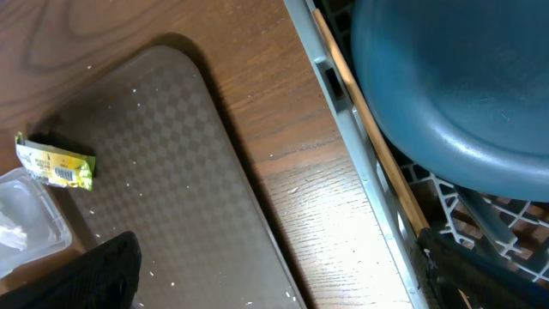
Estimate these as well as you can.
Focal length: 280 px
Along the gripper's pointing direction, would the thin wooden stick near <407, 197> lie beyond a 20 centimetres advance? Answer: no
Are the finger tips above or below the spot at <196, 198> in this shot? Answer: below
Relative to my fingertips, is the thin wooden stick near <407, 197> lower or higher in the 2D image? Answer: higher
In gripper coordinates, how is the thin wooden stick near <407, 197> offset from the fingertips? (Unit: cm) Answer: 9.3 to the right / 3.7 down / 9.1 forward
